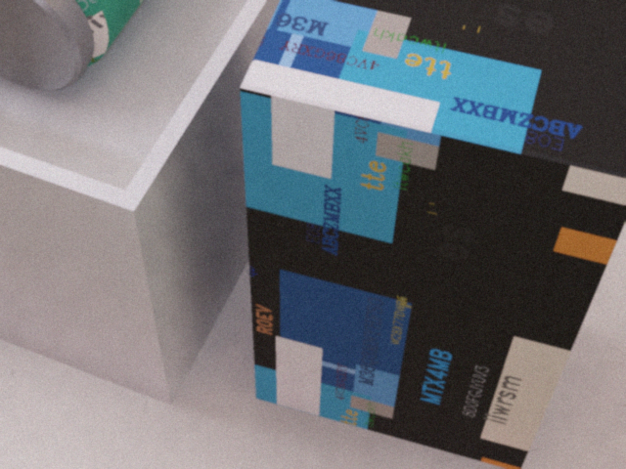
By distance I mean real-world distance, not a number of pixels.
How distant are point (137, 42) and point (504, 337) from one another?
25.9 centimetres

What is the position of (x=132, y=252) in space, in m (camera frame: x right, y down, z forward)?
(-0.054, 0.005, 0.328)

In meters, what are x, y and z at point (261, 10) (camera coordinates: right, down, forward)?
(-0.017, -0.073, 0.358)

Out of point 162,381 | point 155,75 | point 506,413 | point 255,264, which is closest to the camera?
point 255,264

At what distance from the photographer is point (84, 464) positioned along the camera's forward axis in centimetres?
39.3

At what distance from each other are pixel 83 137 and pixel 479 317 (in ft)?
0.73

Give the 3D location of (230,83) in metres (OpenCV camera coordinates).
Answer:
(-0.026, -0.048, 0.352)

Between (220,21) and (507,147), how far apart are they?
28.4 centimetres

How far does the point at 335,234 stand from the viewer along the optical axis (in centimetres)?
31.0

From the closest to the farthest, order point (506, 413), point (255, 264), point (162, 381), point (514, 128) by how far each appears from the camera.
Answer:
point (514, 128), point (255, 264), point (506, 413), point (162, 381)

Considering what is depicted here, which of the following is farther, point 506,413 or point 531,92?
point 506,413

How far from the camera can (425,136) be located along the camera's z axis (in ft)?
0.88

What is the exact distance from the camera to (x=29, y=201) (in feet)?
1.08

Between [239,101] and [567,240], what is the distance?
0.431 feet

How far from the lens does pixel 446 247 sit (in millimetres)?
300

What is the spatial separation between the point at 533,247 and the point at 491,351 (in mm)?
56

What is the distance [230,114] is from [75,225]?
0.07 m

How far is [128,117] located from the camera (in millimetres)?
484

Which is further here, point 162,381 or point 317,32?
point 162,381

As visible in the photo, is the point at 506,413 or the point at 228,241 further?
the point at 228,241

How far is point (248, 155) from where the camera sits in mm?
293

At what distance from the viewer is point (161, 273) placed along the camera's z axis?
349mm

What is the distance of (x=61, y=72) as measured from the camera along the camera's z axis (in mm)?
468
